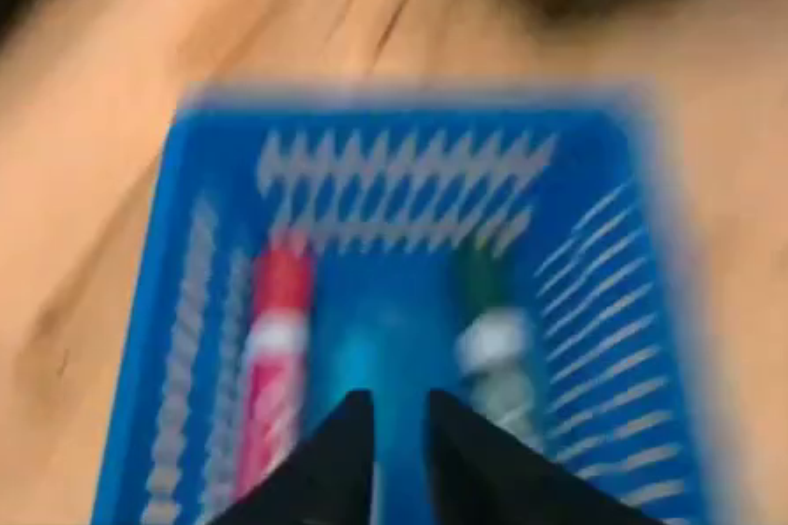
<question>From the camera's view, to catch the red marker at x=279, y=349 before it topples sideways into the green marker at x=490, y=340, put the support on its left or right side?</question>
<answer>right</answer>
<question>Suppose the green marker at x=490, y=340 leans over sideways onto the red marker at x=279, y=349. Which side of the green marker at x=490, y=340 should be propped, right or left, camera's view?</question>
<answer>left</answer>
